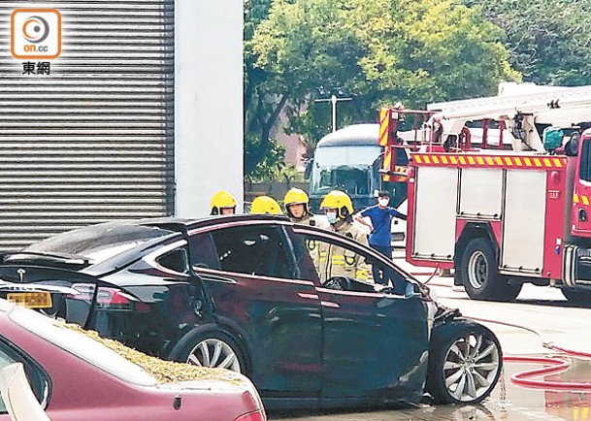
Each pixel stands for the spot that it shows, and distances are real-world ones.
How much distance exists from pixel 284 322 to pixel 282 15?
1720 inches

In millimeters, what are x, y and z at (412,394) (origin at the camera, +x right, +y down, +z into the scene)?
(875, 1370, 9641)

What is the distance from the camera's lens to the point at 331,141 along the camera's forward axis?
39.0m

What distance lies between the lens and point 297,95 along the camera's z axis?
52812 millimetres

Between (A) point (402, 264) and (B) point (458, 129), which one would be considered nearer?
(B) point (458, 129)

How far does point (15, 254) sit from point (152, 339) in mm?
1264

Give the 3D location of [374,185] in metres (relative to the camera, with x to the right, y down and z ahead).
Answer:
(2.28, -0.72, 37.47)

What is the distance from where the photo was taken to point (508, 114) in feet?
69.0

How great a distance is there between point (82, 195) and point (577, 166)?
25.6ft

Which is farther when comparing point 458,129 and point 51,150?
point 458,129

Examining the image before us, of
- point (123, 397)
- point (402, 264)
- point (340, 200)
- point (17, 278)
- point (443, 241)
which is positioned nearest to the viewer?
point (123, 397)

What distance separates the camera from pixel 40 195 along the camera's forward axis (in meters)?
14.0

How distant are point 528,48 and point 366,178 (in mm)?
24467

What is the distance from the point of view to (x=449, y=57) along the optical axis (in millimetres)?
50469

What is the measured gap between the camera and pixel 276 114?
53688mm

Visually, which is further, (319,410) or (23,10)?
(23,10)

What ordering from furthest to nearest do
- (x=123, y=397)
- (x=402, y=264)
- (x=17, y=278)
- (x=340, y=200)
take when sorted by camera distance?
(x=402, y=264), (x=340, y=200), (x=17, y=278), (x=123, y=397)

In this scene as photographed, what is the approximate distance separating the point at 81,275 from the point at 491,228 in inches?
474

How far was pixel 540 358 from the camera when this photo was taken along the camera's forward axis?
1284 centimetres

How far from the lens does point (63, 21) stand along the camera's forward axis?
13.8 m

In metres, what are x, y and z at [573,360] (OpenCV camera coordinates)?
(2.78, 1.50, 12.98)

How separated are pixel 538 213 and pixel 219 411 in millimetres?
14644

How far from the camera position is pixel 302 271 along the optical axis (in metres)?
9.27
